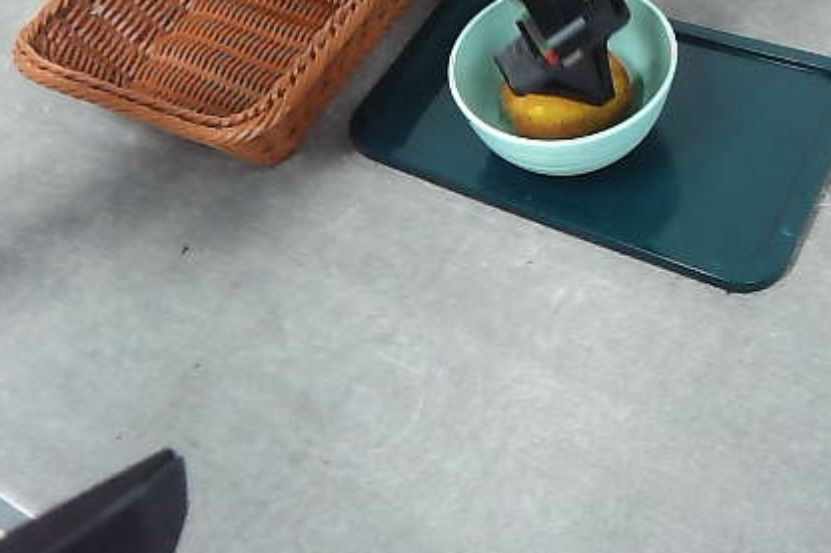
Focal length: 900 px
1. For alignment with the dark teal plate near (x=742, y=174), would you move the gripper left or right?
right
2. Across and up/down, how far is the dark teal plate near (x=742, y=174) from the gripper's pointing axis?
right 12.2 centimeters and down 6.0 centimeters
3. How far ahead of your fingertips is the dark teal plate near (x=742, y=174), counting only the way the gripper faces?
36.4 centimeters
